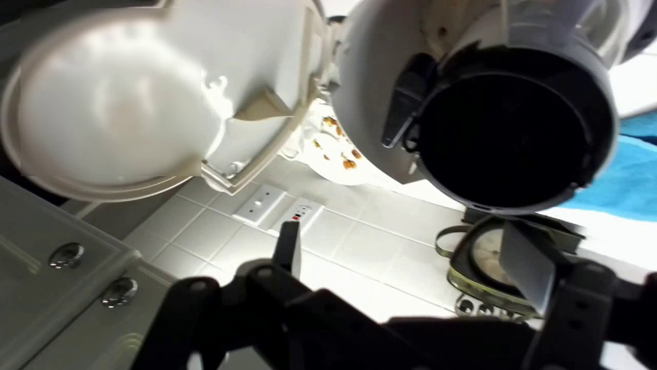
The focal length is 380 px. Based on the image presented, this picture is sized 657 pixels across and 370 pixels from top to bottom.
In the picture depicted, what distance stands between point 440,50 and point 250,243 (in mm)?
521

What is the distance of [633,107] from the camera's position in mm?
503

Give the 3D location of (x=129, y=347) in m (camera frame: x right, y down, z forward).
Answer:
(-0.170, 0.134, 0.316)

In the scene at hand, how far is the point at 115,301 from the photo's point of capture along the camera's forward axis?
34.3 cm

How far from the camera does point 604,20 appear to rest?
0.409 metres

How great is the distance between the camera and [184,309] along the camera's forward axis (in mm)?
98

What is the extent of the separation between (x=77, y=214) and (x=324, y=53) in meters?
0.834

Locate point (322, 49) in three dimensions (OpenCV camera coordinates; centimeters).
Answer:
(-0.7, -11.6, 31.5)

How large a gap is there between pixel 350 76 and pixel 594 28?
304 millimetres

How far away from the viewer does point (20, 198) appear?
0.474 meters

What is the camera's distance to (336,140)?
80.0 cm

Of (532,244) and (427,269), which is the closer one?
(532,244)

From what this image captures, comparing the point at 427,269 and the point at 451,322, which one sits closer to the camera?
the point at 451,322

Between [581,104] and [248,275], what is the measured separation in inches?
9.45

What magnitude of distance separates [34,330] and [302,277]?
1.439 ft

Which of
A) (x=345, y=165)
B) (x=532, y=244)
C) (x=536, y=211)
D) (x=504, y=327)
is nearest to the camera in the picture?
(x=504, y=327)

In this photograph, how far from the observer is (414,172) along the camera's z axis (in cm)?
39.1

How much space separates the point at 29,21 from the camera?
1728mm

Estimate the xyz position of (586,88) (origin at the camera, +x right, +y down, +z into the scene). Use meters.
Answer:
(0.162, -0.063, 0.240)

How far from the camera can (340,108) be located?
346 millimetres

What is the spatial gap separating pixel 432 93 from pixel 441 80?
11 millimetres

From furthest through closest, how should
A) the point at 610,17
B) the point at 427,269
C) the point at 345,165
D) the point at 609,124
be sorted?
the point at 345,165, the point at 427,269, the point at 610,17, the point at 609,124

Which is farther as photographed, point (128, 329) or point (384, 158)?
point (384, 158)
